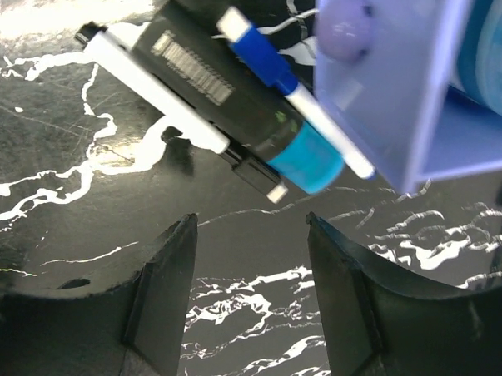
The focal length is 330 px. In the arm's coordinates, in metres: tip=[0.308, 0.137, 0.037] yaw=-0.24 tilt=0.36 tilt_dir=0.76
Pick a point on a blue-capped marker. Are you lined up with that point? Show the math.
Blue-capped marker: pixel (250, 45)
Going straight down, the gripper lands at: (239, 186)
Gap right in the picture ≈ 0.004 m
Gap up in the picture ≈ 0.074 m
Picture right, in the arm's axes = (cos(yaw), sin(yaw)) = (cos(-0.24), sin(-0.24)) = (0.971, -0.238)
Picture up, in the arm's axes = (-sin(yaw), cos(yaw)) = (0.238, 0.971)
Move = gap right × picture right + gap up × picture up = 0.004 × (0.971, -0.238) + 0.074 × (0.238, 0.971) = (0.021, 0.071) m
New position = tip + move = (0.308, 0.137) + (0.021, 0.071) = (0.329, 0.208) m
Length of the move = √(0.021² + 0.071²) = 0.074 m
Lined up (within 0.02 m)? 0.074 ≥ 0.02, so no
